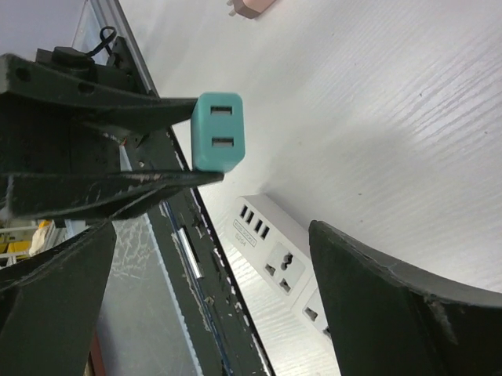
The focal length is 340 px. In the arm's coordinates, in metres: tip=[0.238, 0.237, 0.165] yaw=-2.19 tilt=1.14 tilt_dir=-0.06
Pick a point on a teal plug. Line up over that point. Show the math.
Teal plug: at (218, 129)
Going straight down, the gripper lands at: (372, 210)
Gap right in the picture ≈ -0.025 m
Gap up in the picture ≈ 0.049 m
Picture right, in the arm's axes = (cos(yaw), sin(yaw)) = (cos(-2.19), sin(-2.19)) = (-0.580, -0.814)
Picture up, in the arm's axes = (-sin(yaw), cos(yaw)) = (0.814, -0.580)
Move = gap right × picture right + gap up × picture up = -0.025 × (-0.580, -0.814) + 0.049 × (0.814, -0.580) = (0.054, -0.008) m
New position = tip + move = (0.238, 0.237) + (0.054, -0.008) = (0.292, 0.229) m
Length of the move = √(0.054² + (-0.008)²) = 0.055 m
Already lined up (within 0.02 m)? 0.055 ≥ 0.02, so no
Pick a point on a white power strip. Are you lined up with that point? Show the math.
White power strip: at (269, 238)
Going straight down, the gripper lands at: (372, 210)
Gap right in the picture ≈ -0.077 m
Gap up in the picture ≈ -0.027 m
Picture right, in the arm's axes = (cos(yaw), sin(yaw)) = (cos(-2.19), sin(-2.19)) = (-0.580, -0.814)
Picture up, in the arm's axes = (-sin(yaw), cos(yaw)) = (0.814, -0.580)
Move = gap right × picture right + gap up × picture up = -0.077 × (-0.580, -0.814) + (-0.027) × (0.814, -0.580) = (0.023, 0.078) m
New position = tip + move = (0.238, 0.237) + (0.023, 0.078) = (0.261, 0.315) m
Length of the move = √(0.023² + 0.078²) = 0.081 m
Lined up (within 0.02 m)? 0.081 ≥ 0.02, so no
